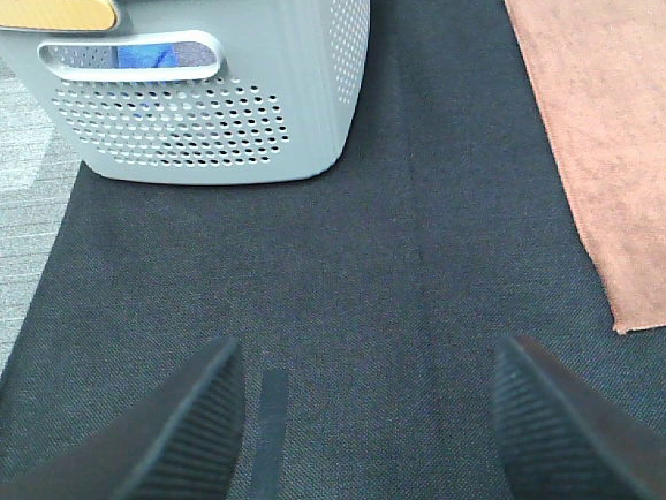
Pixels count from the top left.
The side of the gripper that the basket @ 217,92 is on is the left.
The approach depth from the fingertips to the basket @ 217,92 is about 11.2 in.
